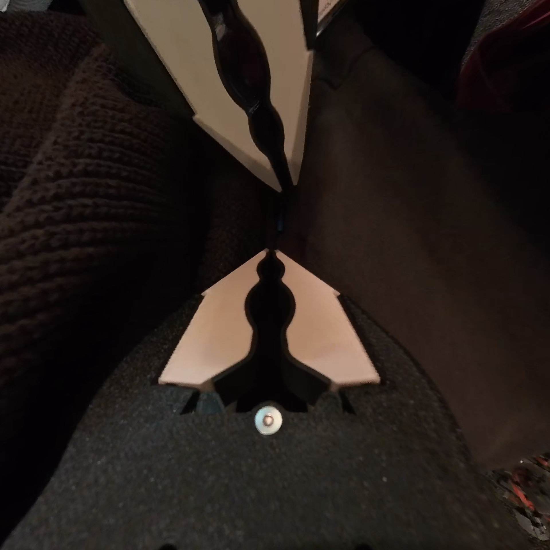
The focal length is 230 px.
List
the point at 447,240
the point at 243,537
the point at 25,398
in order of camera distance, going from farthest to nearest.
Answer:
the point at 447,240, the point at 25,398, the point at 243,537

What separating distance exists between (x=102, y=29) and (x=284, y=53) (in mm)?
71

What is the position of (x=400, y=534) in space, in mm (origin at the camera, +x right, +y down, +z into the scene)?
(21, 43, 38)

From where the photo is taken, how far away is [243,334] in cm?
7.8

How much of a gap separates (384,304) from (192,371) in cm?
10.9

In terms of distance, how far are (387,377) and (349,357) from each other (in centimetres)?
1.1

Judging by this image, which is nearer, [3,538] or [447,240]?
[3,538]

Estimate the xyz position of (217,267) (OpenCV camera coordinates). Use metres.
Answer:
(-0.033, -0.005, 0.132)

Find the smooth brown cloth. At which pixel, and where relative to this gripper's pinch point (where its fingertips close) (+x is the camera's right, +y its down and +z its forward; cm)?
[387, 208], offset (6.8, -2.6, -1.3)

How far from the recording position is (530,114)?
0.398 feet

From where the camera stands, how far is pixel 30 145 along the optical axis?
0.119 metres

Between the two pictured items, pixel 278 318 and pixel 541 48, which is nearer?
pixel 278 318

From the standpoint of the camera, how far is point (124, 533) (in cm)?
3.8

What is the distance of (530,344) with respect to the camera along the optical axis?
0.109 metres

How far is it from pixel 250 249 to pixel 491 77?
705 millimetres

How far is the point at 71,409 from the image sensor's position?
3.27 inches

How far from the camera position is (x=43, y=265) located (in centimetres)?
7.2

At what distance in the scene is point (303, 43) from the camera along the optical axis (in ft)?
0.327
